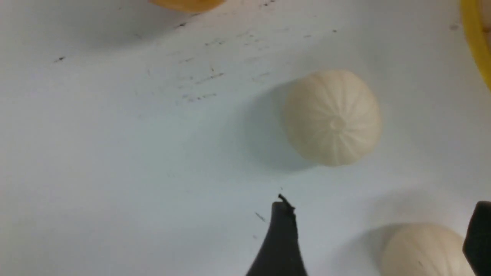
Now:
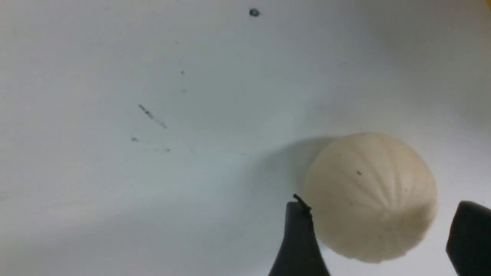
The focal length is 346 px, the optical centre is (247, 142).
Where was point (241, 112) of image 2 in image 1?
[319, 207]
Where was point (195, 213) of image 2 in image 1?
out of view
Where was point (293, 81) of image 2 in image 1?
[353, 183]
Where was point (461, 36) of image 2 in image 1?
[480, 135]
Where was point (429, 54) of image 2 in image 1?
[455, 151]
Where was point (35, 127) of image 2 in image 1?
[185, 231]
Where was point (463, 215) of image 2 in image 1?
on the gripper
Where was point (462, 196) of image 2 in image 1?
out of view
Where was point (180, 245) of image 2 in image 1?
out of view
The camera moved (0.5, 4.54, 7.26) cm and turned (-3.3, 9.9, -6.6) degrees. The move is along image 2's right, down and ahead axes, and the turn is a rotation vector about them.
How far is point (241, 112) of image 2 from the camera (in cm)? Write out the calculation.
In image 1: (319, 207)
Lens distortion: small
Corrected for the turn = (319, 207) rotated by (3.3, -9.9, 6.6) degrees = (251, 190)
Parallax in y = 190 - 112 = 78 px
Pixels from centre = 190 - 142 = 48 px
Depth = (focal length * move down - pixels from centre * move ahead) / parallax = (346 * 4.54 - 48 * 7.26) / 78 = (1570.84 - 348.48) / 78 = 1222.36 / 78 = 15.7 cm
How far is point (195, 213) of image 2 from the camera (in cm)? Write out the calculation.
In image 1: out of view, so can't triangulate
Estimated depth ~ 16.0 cm
